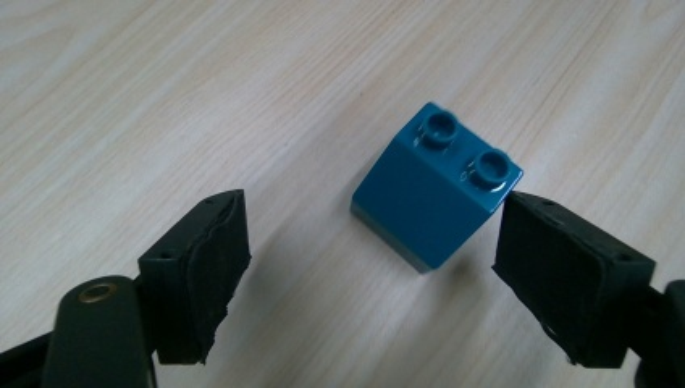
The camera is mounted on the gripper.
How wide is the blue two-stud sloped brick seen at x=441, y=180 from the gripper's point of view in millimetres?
about 40mm
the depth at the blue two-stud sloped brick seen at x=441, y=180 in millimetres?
about 94mm
